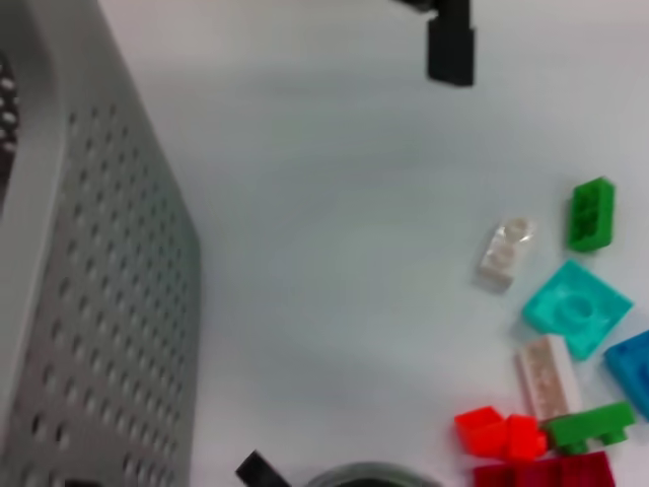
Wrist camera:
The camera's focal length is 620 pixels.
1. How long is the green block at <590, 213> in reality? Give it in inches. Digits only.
1.3
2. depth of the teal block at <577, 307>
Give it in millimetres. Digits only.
257
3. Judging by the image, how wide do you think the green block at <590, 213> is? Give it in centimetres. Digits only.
2.1
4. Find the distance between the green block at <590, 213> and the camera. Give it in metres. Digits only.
0.274
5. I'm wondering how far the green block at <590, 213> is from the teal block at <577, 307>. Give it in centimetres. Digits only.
4.6
